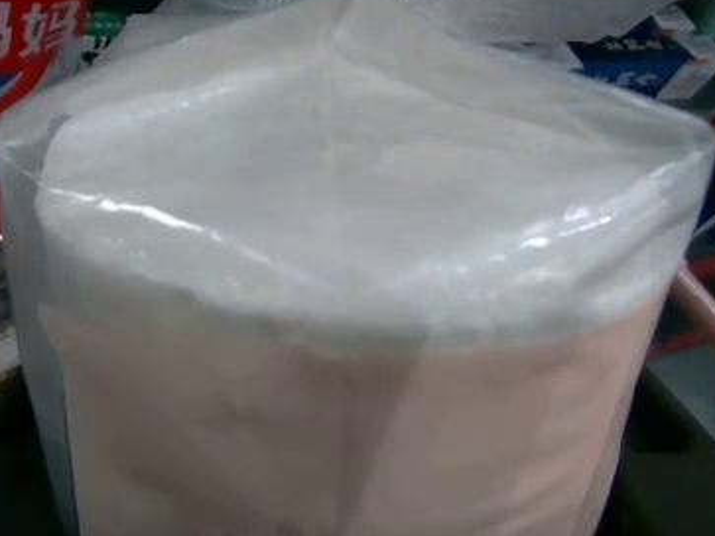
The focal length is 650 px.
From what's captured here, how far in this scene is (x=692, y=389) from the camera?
159.2cm

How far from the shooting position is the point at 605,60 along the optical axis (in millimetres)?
598

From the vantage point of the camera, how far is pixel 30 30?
304 millimetres

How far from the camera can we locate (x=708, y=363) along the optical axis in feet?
5.433

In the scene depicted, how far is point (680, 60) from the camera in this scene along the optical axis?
0.648 meters

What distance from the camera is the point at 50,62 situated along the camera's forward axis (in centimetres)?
32.3
